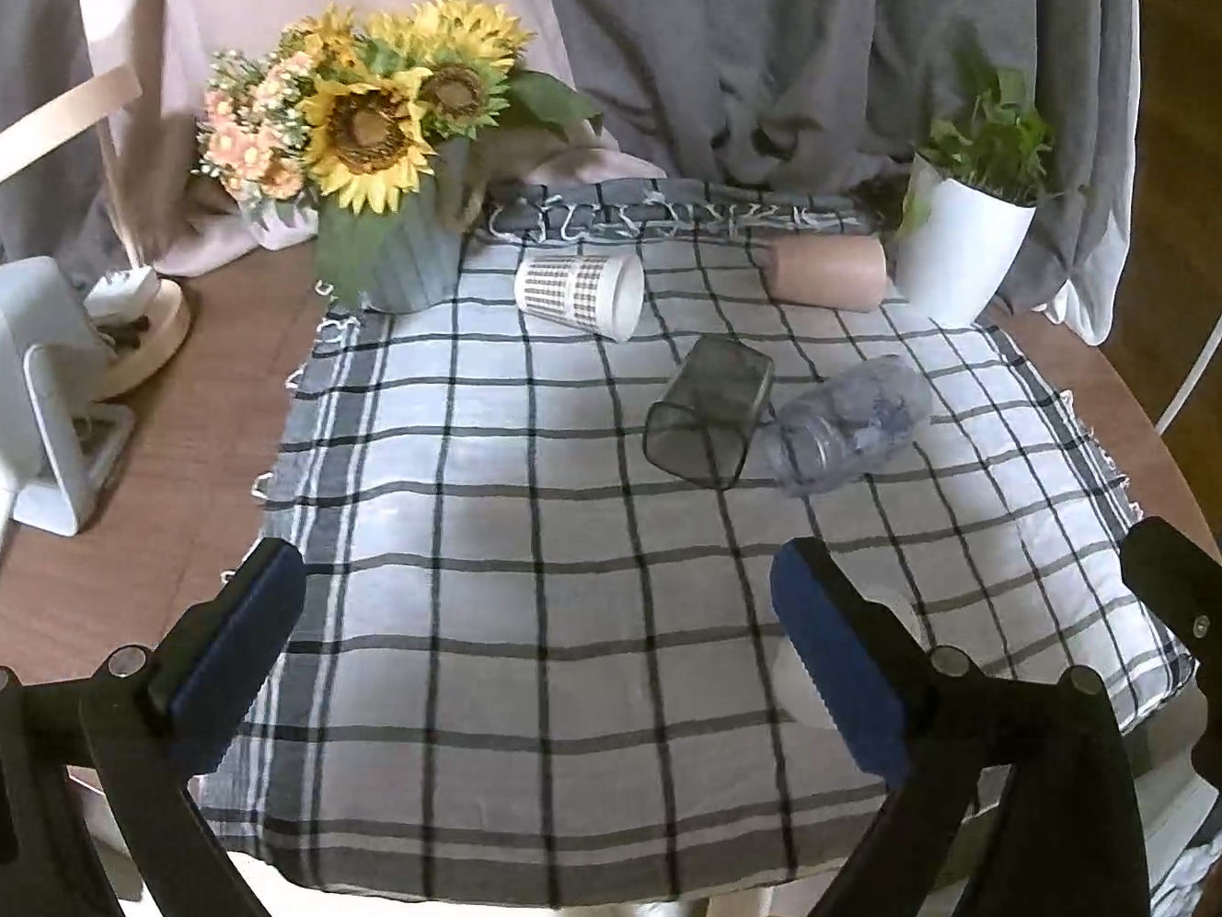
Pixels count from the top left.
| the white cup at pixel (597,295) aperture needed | 2.3 inches |
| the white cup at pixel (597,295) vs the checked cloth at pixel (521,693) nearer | The checked cloth |
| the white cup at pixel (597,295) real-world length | 4.3 inches |
